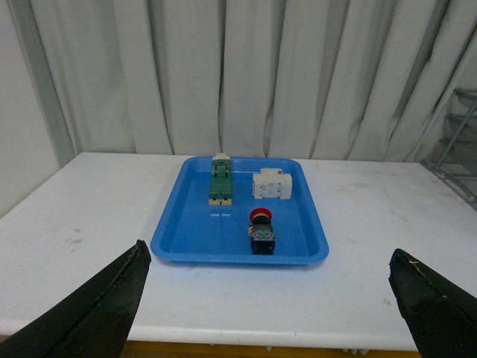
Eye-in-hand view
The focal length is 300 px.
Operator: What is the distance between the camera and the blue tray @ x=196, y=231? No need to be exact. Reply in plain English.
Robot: That's 51 centimetres.
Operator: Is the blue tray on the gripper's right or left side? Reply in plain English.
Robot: Looks like left.
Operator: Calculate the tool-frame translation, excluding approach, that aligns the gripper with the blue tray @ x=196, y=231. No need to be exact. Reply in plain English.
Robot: Shift 8 centimetres left and 26 centimetres down.
